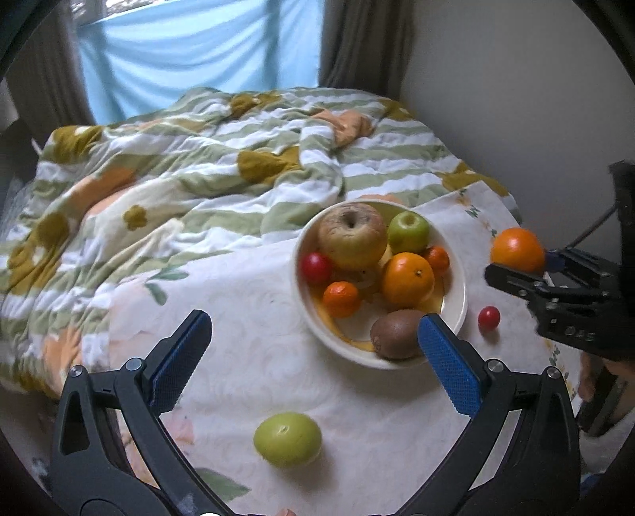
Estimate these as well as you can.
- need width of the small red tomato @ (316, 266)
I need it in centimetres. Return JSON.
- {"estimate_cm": 3.0}
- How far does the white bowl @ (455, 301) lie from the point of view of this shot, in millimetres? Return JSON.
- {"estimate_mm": 236}
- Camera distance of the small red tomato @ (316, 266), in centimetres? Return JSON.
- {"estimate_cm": 24.0}
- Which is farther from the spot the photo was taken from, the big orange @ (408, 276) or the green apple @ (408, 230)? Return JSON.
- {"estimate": "green apple"}
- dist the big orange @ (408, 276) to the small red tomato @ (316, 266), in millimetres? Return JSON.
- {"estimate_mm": 90}
